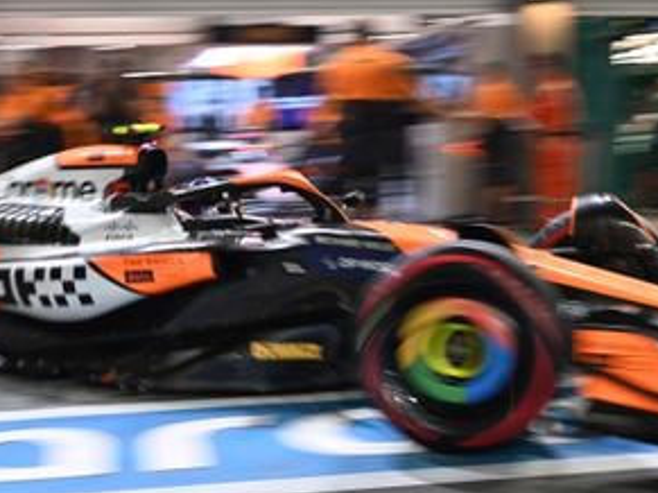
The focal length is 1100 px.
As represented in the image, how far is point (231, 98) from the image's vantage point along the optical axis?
11029mm

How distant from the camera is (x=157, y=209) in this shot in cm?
470

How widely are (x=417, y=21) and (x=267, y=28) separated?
1516 millimetres

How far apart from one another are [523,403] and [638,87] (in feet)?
27.8

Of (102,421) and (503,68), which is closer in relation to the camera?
(102,421)

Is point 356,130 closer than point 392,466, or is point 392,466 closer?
point 392,466

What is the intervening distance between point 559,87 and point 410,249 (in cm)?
584

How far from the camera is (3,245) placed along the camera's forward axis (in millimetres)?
5058

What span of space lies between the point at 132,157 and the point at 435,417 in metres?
2.00

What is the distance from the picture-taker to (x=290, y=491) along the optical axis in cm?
349

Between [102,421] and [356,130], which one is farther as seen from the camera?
[356,130]

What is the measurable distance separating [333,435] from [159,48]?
7326 mm

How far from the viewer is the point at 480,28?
11.0m

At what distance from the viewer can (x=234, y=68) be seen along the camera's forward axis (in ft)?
35.8

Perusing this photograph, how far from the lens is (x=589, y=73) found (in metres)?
11.1

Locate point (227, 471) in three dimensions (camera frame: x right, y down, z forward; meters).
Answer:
(-0.34, 0.74, 3.67)

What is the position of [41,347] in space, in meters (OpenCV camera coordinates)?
(-1.21, 0.42, 4.66)

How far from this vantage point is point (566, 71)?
33.9 ft

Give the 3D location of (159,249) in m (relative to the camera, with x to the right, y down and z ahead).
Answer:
(-0.68, 0.01, 4.39)

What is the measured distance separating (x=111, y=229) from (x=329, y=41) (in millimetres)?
6531

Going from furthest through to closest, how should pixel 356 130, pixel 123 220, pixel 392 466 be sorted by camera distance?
pixel 356 130 > pixel 123 220 > pixel 392 466

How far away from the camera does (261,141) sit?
11.0 meters

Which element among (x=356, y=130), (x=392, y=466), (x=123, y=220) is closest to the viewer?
(x=392, y=466)
